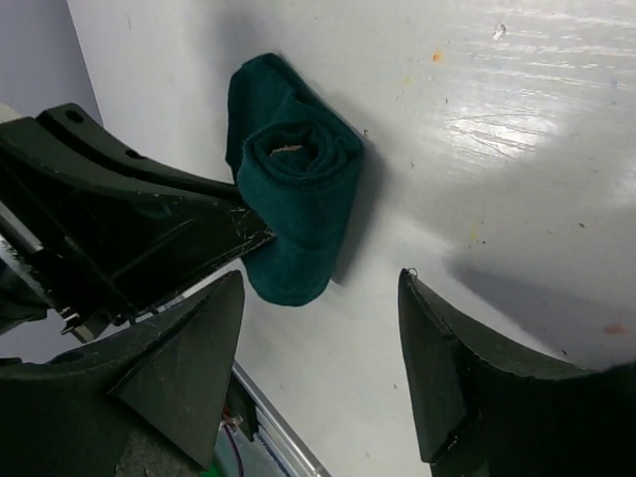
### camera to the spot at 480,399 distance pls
6.2 cm.

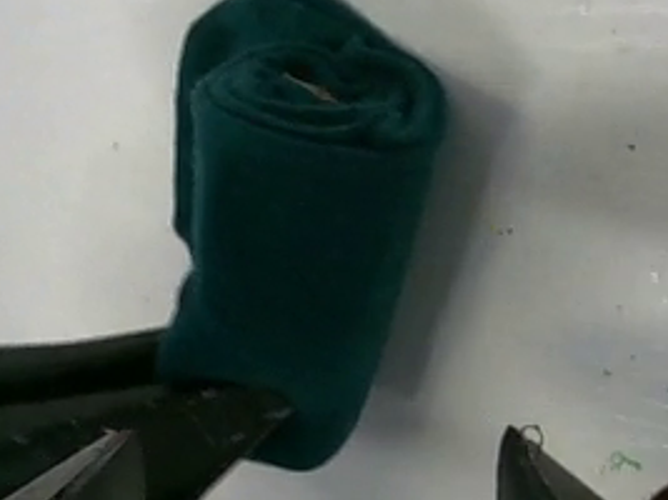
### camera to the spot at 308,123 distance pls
17.2 cm.

